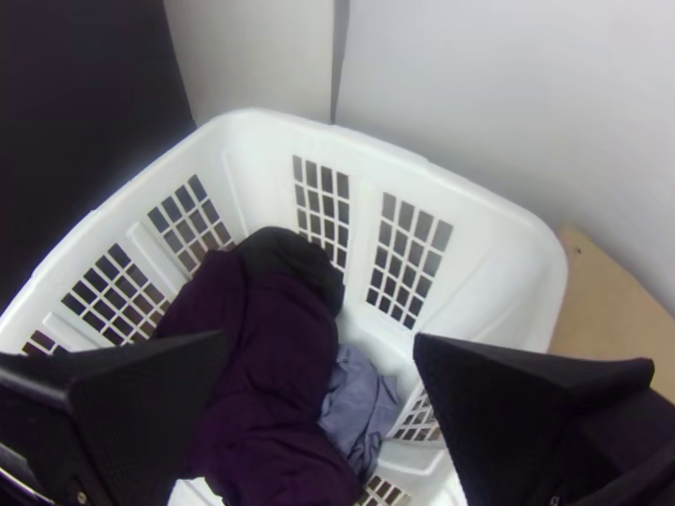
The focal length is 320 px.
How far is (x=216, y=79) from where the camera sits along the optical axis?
2.252ft

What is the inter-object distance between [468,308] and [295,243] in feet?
0.80

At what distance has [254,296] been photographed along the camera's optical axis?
0.38m

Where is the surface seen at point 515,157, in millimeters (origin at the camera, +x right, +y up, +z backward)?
(249, 133, -389)

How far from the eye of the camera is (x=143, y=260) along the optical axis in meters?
0.34

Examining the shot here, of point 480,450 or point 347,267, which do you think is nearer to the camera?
point 480,450

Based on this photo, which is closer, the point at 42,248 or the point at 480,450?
the point at 480,450

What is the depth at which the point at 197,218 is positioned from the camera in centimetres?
38.3

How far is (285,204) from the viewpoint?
1.382 feet

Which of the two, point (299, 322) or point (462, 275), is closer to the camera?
point (462, 275)

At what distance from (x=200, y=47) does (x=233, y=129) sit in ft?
1.61

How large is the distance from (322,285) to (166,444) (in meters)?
0.37

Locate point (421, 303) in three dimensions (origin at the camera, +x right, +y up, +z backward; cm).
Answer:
(10.0, -5.9, -37.3)

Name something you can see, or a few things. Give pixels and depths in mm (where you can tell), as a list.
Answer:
- purple garment [275,351]
- laundry basket [252,155]: 384 mm

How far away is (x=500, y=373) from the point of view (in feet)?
0.20

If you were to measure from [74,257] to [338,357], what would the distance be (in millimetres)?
340

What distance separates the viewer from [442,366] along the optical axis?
0.09 metres

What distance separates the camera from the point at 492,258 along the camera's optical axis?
0.26 meters
